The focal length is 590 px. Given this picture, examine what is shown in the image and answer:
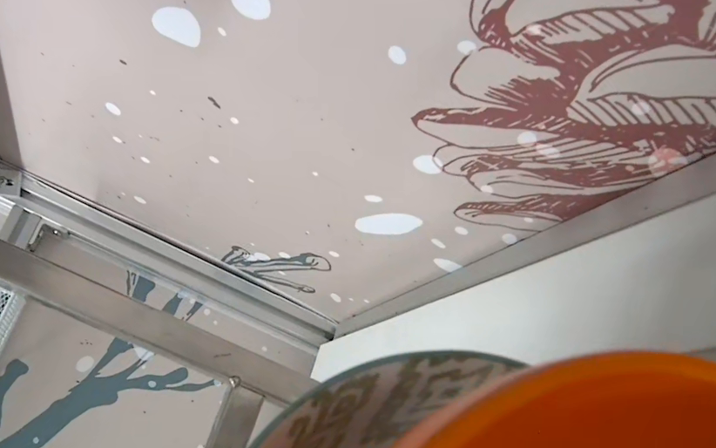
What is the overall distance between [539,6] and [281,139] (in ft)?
0.65

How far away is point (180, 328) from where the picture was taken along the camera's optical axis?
197 mm

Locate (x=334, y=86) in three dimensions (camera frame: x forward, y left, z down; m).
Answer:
(0.363, 0.016, -0.074)

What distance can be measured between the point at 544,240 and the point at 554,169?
0.161 ft

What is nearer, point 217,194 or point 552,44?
point 552,44

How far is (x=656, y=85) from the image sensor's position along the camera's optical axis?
0.941ft

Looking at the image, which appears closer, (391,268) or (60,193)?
(391,268)

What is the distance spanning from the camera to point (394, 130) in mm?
377

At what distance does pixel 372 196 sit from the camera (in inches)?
17.61

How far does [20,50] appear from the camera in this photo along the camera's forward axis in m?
0.43

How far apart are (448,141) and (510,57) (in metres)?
0.07

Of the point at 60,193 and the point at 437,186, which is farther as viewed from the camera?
the point at 60,193

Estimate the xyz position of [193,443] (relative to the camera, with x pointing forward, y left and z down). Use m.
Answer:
(0.634, 0.190, 0.237)

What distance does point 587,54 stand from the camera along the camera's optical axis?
0.941 ft

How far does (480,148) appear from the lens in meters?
0.36

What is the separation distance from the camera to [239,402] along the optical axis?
19.2 cm

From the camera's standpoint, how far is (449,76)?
327mm

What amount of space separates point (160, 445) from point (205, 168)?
12.52 inches

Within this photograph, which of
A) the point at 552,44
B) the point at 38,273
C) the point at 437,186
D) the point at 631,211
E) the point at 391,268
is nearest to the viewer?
the point at 38,273

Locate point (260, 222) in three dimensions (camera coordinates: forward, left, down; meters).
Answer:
(0.551, 0.094, 0.001)

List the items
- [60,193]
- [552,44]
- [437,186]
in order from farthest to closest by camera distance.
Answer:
[60,193] > [437,186] > [552,44]

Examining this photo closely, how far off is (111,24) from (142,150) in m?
0.14

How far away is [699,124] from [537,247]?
0.12m
